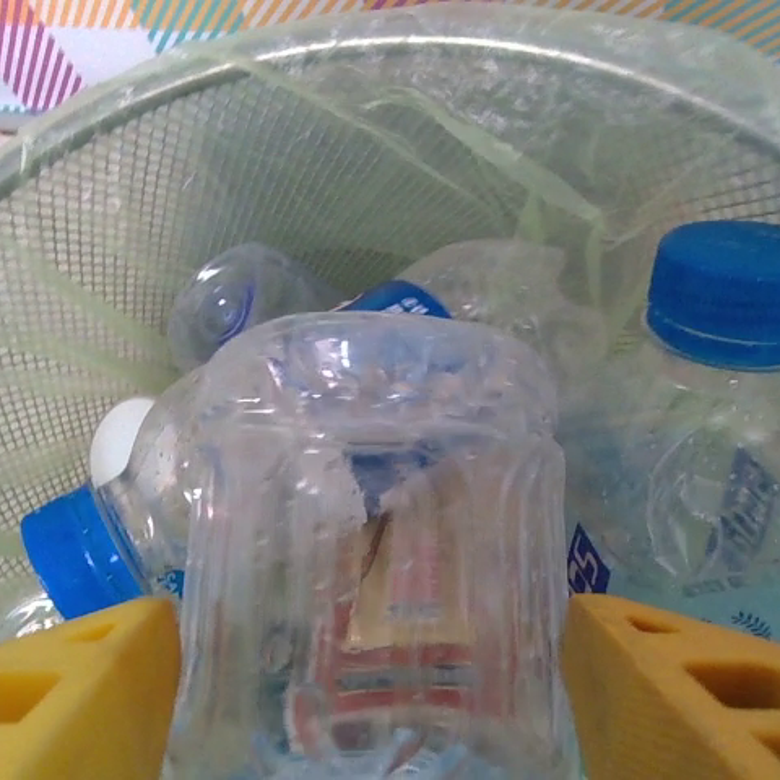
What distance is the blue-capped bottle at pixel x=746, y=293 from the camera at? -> ~12.0 centimeters
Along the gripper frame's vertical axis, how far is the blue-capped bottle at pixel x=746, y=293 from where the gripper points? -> Up by 3.6 centimeters
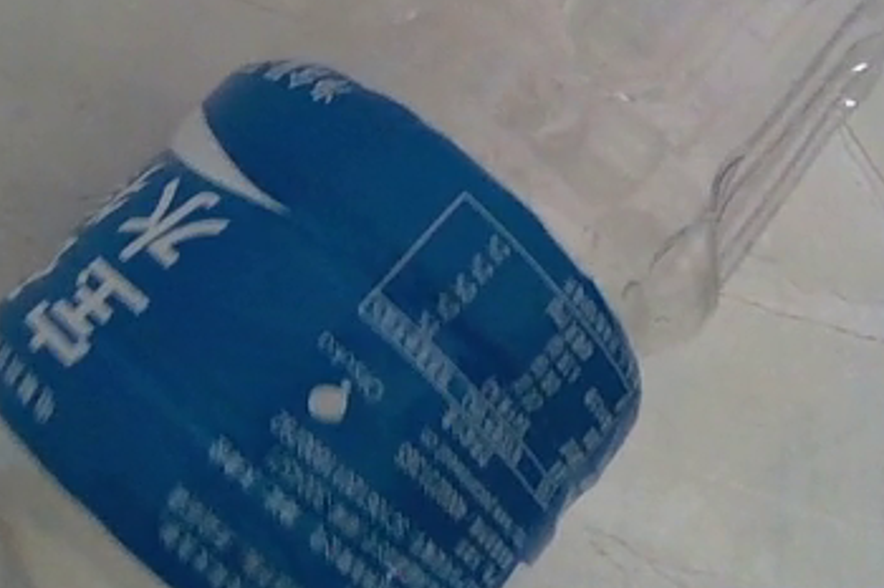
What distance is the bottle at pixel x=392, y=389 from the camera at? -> ~8.5 centimeters
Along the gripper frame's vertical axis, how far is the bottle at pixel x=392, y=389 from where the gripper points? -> Up by 1.8 centimeters
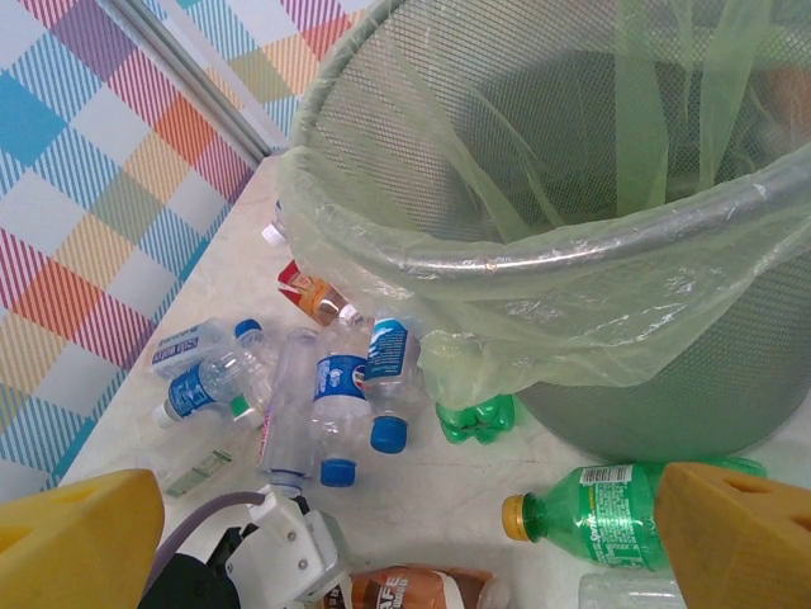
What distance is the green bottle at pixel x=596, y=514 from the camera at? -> ~29.6 centimeters
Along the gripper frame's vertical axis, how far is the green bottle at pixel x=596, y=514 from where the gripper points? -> Down by 17.0 centimeters
